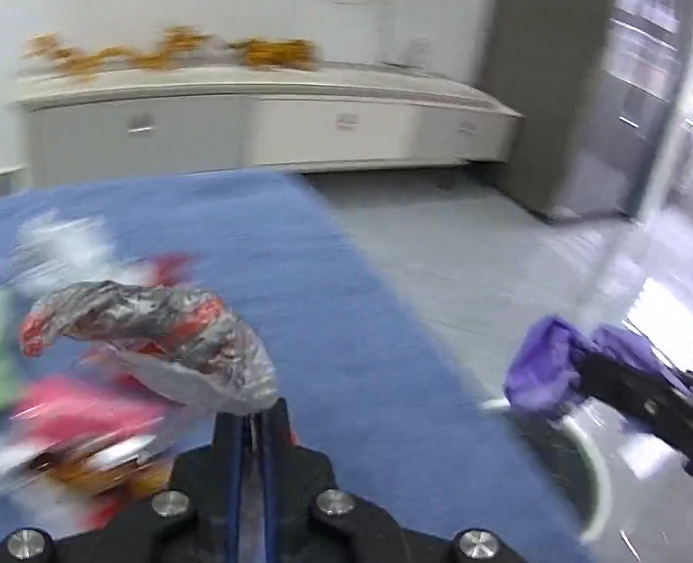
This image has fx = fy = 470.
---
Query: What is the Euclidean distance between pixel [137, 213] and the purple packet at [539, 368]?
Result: 38.2 centimetres.
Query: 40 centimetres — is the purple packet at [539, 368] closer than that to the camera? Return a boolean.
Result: True
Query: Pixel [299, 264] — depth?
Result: 40.8 centimetres.
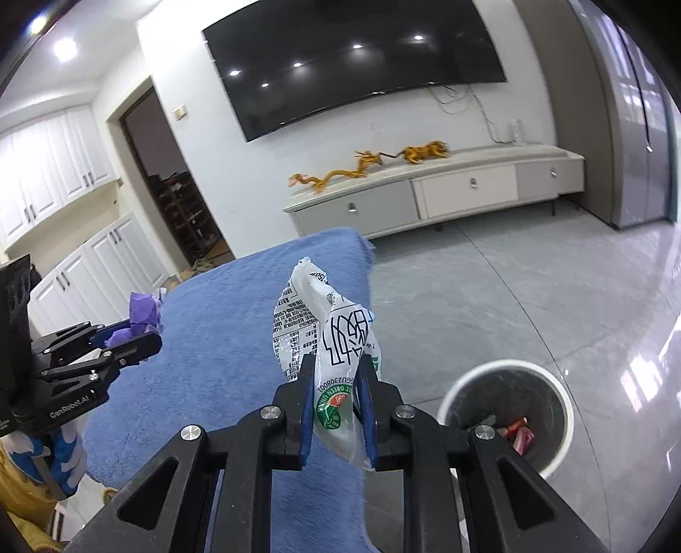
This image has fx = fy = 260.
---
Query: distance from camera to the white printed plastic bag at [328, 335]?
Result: 10.9 centimetres.
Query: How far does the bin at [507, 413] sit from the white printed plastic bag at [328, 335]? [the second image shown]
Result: 54.1 centimetres.
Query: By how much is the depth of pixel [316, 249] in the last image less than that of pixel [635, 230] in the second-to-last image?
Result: 171.7 centimetres.
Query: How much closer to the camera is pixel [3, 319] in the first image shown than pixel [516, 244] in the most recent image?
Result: 80.7 centimetres.
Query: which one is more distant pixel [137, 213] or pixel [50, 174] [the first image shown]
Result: Pixel [50, 174].
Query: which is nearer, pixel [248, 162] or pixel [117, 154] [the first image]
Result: Pixel [117, 154].
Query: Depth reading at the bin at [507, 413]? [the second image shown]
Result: 42.9 centimetres.
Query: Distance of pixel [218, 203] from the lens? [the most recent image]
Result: 154.1 centimetres.
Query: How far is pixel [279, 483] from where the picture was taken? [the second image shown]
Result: 18.4 centimetres.
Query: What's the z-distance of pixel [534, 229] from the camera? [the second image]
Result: 109.8 centimetres.
